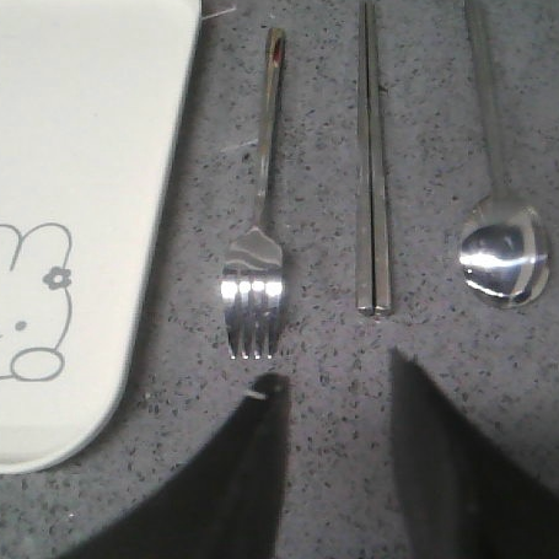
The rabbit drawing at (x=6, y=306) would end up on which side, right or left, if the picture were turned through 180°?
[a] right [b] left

[a] right

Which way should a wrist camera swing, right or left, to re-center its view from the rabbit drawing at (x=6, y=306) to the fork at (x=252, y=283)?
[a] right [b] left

[a] right

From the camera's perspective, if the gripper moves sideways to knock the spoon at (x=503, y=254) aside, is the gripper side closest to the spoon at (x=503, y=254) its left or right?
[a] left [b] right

[b] right

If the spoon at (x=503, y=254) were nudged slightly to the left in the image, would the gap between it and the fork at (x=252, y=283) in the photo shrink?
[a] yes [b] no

[a] yes

